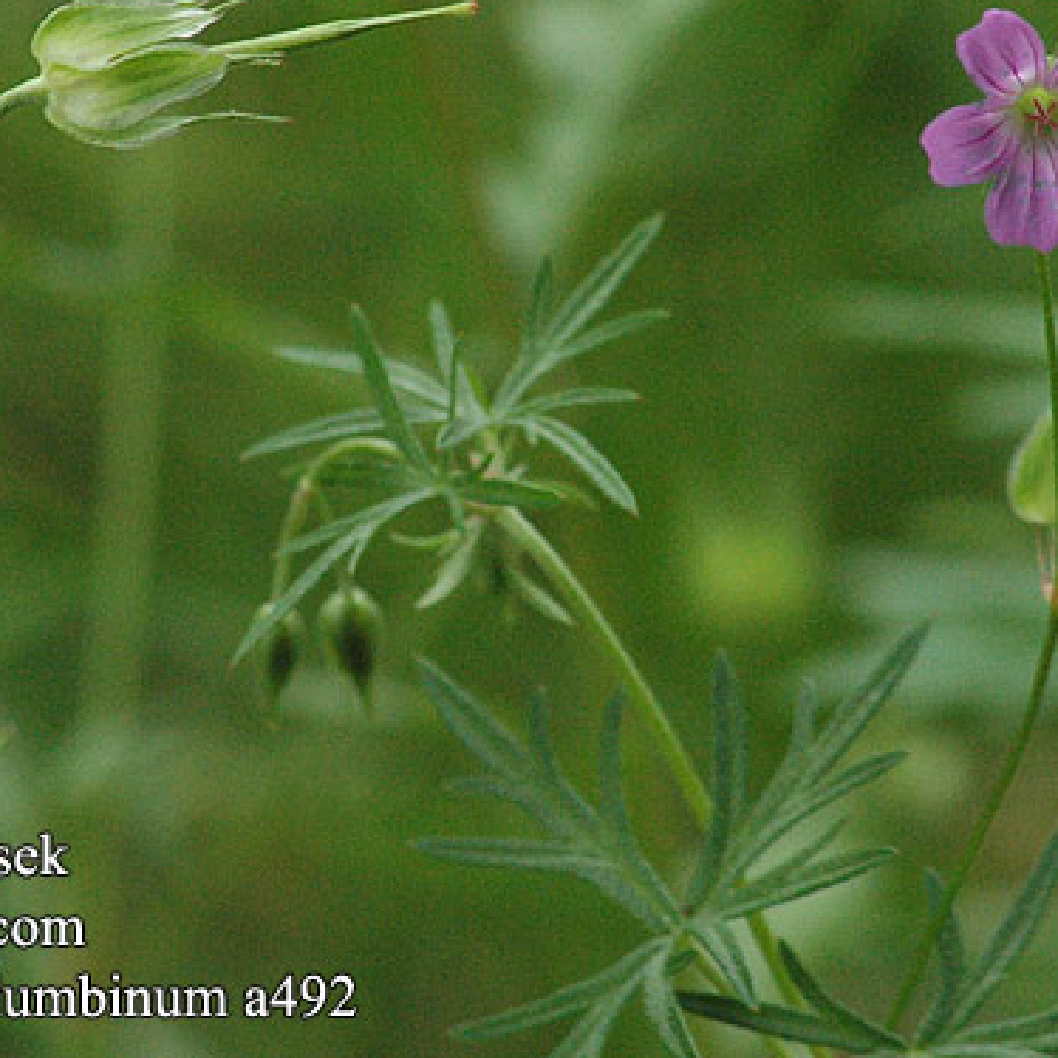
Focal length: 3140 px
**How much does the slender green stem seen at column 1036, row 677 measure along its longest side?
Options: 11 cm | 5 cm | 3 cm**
5 cm

